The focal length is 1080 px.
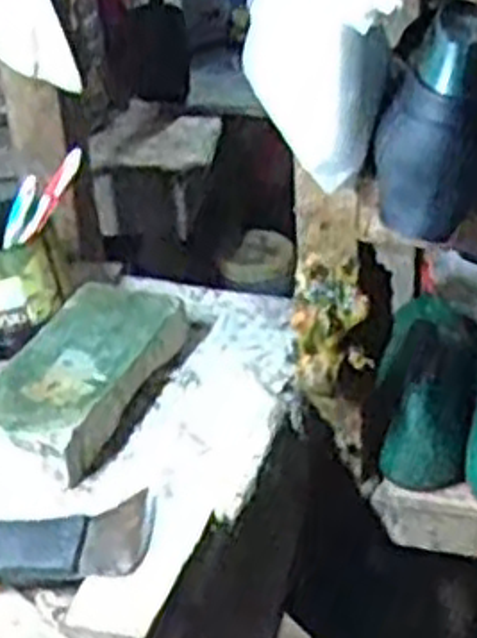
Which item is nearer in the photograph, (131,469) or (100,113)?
(131,469)

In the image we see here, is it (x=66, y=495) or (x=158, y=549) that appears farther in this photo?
(x=66, y=495)

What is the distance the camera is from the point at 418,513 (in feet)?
2.635

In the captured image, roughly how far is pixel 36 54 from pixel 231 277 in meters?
0.465

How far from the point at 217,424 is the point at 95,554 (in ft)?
0.496

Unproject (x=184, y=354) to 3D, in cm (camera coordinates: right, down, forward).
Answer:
(-4.0, 2.7, 81.9)

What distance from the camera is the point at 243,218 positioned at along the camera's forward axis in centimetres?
126.0

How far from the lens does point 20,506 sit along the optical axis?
2.272ft

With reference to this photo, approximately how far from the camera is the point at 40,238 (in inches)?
30.77

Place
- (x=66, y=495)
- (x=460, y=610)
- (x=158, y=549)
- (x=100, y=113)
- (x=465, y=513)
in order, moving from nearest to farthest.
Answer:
(x=158, y=549), (x=66, y=495), (x=465, y=513), (x=460, y=610), (x=100, y=113)

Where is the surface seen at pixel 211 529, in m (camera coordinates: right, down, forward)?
(-0.016, 0.126, 0.651)

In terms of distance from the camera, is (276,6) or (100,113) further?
(100,113)

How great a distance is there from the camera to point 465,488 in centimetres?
80.0

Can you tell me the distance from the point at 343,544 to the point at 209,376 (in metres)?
0.339

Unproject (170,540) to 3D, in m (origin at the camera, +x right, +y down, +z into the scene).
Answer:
(-0.039, 0.128, 0.628)

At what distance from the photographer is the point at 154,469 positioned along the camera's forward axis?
2.304 feet

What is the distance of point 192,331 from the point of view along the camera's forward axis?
840 millimetres

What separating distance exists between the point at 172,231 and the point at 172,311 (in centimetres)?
34.0

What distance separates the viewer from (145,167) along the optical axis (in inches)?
42.73

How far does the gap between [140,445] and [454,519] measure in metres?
0.242

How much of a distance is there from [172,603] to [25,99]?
44.0 centimetres

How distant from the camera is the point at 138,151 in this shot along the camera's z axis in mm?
1122

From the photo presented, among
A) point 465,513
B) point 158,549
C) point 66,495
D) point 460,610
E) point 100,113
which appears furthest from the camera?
point 100,113
